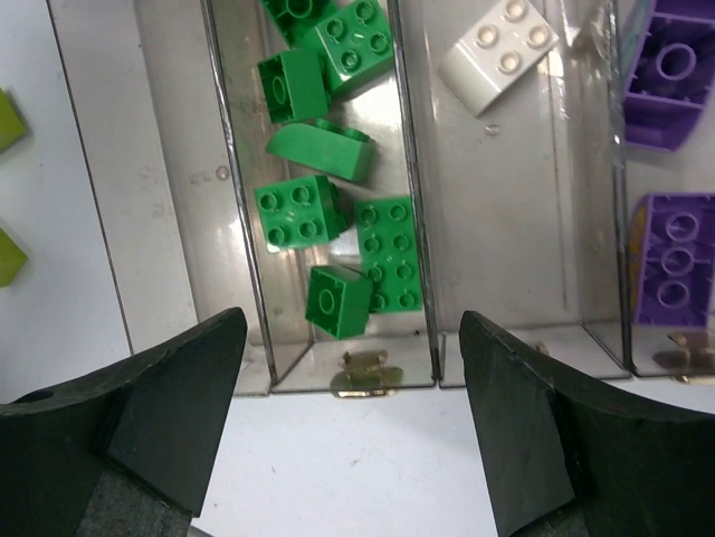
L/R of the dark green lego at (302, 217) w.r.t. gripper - Left
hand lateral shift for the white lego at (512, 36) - 7.1 cm to the right
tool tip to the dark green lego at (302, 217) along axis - 6.6 cm
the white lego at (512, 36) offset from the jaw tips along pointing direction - 12.8 cm
